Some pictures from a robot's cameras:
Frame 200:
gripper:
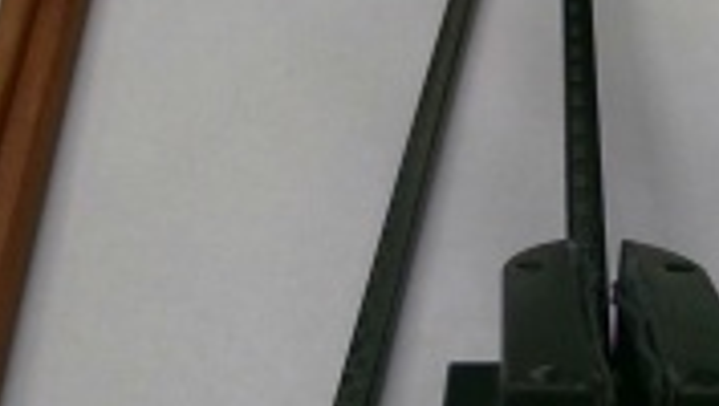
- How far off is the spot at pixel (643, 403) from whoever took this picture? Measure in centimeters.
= 7.4
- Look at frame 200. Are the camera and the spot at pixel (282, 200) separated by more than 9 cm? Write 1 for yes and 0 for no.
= 1
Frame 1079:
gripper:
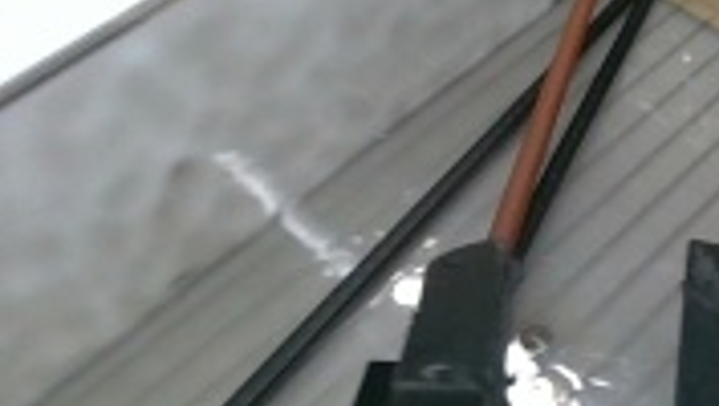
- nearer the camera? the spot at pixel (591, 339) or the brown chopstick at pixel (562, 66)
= spot at pixel (591, 339)
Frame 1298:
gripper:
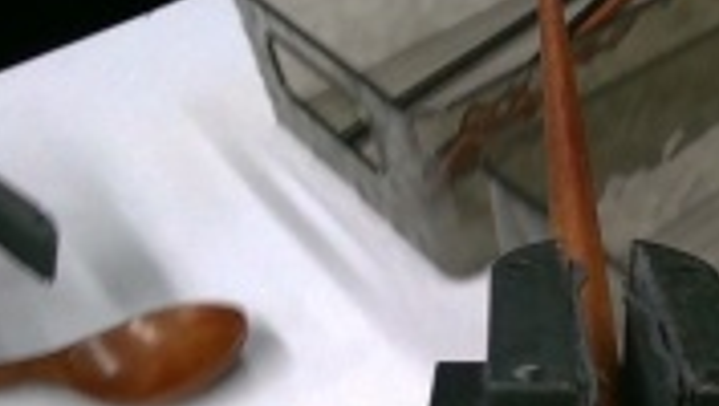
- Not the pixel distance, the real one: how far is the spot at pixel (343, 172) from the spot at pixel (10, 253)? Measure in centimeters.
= 12.5
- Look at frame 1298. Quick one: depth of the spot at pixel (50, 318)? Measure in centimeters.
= 35.8
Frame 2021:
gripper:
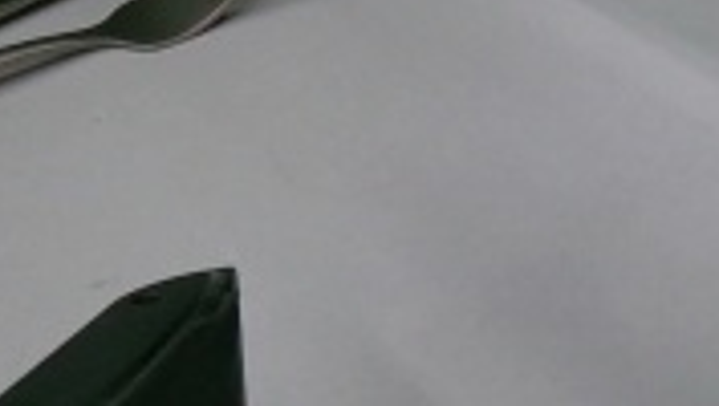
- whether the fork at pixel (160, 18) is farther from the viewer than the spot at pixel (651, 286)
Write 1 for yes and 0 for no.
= 1
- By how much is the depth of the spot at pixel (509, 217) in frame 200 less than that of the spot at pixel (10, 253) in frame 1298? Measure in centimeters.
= 17.5
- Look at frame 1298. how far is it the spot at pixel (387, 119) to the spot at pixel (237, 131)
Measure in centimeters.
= 15.0
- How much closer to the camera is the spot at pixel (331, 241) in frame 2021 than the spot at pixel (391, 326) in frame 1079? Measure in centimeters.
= 4.0
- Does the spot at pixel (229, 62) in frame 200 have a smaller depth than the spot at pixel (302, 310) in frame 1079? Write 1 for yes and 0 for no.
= 1
